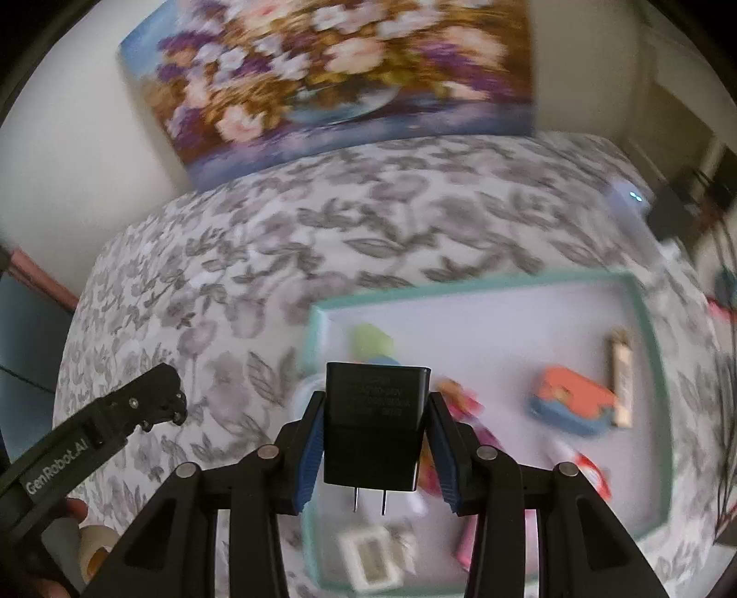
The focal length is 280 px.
**Question:** depth from camera for the spot at pixel (196,396)
Use a full sentence.
**Answer:** Seen from the camera, the spot at pixel (196,396) lies at a depth of 25.0cm.

**Question:** What's the distance from my viewpoint to the spot at pixel (252,474)? Use a full sentence.
**Answer:** Looking through the camera, the spot at pixel (252,474) is about 6.5cm away.

**Question:** Checking: how far is the spot at pixel (196,396) from the spot at pixel (229,146)? Use a full sentence.
**Answer:** The segment joining the spot at pixel (196,396) and the spot at pixel (229,146) has a length of 38.2cm.

**Question:** Estimate the distance between the camera and the spot at pixel (244,192). Use a full sentence.
**Answer:** The spot at pixel (244,192) appears at a camera distance of 37.5cm.

**Question:** Of the spot at pixel (198,284) and the spot at pixel (517,209), which sits deeper in the scene? Use a full sentence.
**Answer:** Looking at the spot at pixel (198,284) and the spot at pixel (517,209), the one further back is the spot at pixel (198,284).

**Question:** how far is the spot at pixel (198,284) from the spot at pixel (517,209) in real life
Reply in plain English.
**Answer:** Straight-line distance, the spot at pixel (517,209) to the spot at pixel (198,284): 38.9cm.

